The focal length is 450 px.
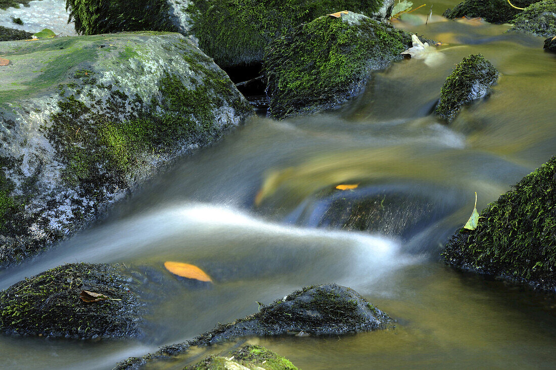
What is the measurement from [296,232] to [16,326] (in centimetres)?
200

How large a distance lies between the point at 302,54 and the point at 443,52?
7.35 feet

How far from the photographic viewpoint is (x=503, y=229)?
2.87 meters

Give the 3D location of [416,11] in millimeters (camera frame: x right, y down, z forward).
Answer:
(2990, -3755, 9766)

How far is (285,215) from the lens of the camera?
3.82m

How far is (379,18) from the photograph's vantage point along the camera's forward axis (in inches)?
278

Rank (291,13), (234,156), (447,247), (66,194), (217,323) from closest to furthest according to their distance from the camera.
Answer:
(217,323)
(447,247)
(66,194)
(234,156)
(291,13)

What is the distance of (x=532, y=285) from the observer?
2742 millimetres

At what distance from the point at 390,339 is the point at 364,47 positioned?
4.52m

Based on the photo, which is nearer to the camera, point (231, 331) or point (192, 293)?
point (231, 331)

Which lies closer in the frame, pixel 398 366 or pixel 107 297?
pixel 398 366

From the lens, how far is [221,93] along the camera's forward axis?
510 cm

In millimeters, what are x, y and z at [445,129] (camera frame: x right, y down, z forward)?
(1806, -597, 4867)

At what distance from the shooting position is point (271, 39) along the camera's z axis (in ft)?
20.7

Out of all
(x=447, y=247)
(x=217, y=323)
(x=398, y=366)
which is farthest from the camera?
(x=447, y=247)

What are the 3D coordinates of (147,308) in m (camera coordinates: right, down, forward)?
(-0.81, 0.77, 2.81)

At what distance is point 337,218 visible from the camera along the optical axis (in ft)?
11.9

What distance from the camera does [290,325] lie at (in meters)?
2.29

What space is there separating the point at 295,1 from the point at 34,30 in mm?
4921

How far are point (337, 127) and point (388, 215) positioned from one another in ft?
6.52

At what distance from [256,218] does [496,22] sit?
684 cm

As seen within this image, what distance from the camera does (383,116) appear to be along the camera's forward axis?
5.41 meters
